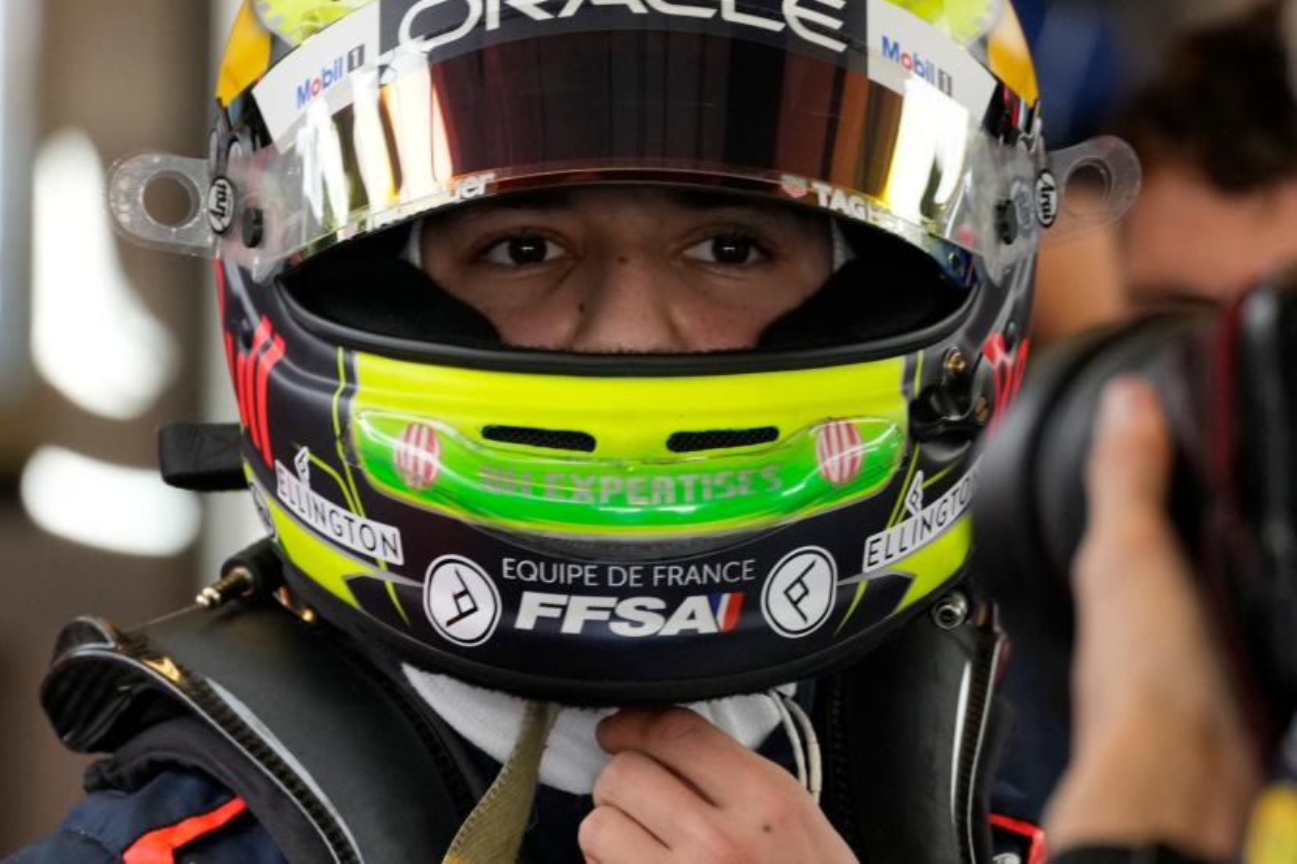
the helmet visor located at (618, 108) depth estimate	96.6 cm
